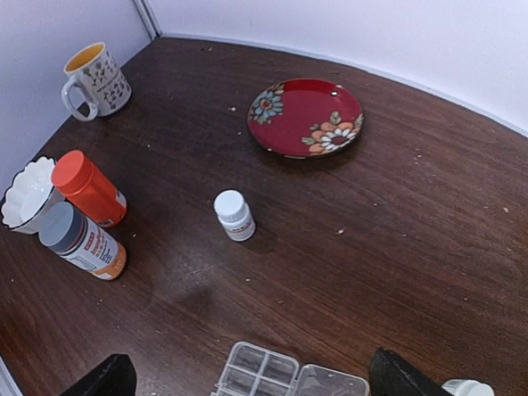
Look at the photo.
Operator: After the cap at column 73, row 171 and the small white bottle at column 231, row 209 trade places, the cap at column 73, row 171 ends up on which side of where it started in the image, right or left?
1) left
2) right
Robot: 2
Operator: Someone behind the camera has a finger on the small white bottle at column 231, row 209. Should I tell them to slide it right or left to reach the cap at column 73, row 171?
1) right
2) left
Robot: 2
